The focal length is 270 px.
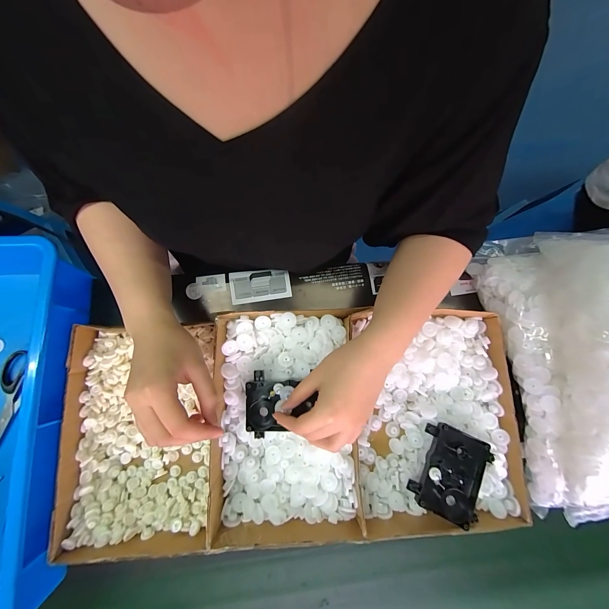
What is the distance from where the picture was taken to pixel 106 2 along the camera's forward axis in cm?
13.7

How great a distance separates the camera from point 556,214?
0.811 meters

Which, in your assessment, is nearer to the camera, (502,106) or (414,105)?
(502,106)

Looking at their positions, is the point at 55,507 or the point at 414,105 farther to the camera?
the point at 55,507

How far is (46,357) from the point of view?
0.956 feet

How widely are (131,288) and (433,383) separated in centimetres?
38.8

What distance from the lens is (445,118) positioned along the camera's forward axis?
8.35 inches

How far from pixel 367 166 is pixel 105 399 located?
0.413 m

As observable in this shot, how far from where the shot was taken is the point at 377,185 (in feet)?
0.916

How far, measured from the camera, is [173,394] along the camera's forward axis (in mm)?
243

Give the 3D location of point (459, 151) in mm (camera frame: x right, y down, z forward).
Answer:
(122, -120, 212)

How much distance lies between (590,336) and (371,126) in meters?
0.329

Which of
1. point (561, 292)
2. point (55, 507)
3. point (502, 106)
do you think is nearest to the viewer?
point (502, 106)

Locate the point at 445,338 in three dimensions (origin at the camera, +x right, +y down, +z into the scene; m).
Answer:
(0.193, 0.046, 0.369)

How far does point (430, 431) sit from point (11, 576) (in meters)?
0.447

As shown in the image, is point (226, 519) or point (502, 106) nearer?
point (502, 106)

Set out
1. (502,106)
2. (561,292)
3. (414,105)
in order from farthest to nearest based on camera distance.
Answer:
(561,292) > (414,105) > (502,106)

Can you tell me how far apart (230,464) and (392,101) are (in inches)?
16.94

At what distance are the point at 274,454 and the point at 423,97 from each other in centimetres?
40.5

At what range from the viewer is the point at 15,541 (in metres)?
0.249

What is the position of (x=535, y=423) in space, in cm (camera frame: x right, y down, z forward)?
(29.4, 15.1, 34.2)

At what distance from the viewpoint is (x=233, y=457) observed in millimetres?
344

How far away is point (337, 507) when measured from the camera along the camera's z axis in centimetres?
32.4
